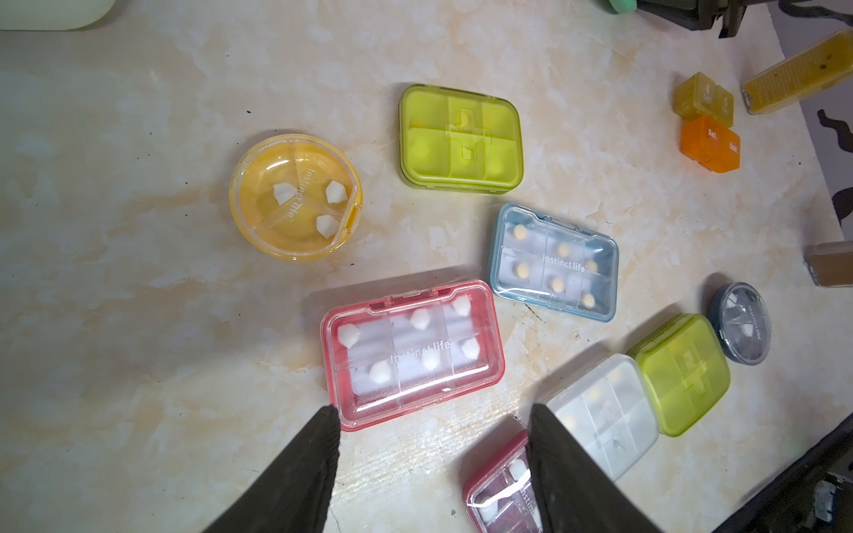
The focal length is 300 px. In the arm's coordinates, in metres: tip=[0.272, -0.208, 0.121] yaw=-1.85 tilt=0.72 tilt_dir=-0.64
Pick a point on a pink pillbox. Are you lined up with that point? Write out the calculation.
Pink pillbox: at (411, 353)
Spot straight below the gripper: (382, 378)
Offset right in the image ≈ 0.017 m
Offset up in the image ≈ 0.012 m
Image right, in the arm's axes = (cos(yaw), sin(yaw)) = (cos(-1.85), sin(-1.85)) = (-0.276, -0.961)
Image up, in the arm's axes = (-sin(yaw), cos(yaw)) = (0.961, -0.276)
Move = offset right * image right + offset up * image up = 0.017 * (-0.276, -0.961) + 0.012 * (0.961, -0.276) = (0.007, -0.020) m
New position = tip + move = (0.272, -0.208) + (0.007, -0.020) = (0.279, -0.228) m
Length of the move = sqrt(0.007^2 + (-0.020)^2) = 0.021 m
Lined up (within 0.02 m)? 0.021 >= 0.02, so no
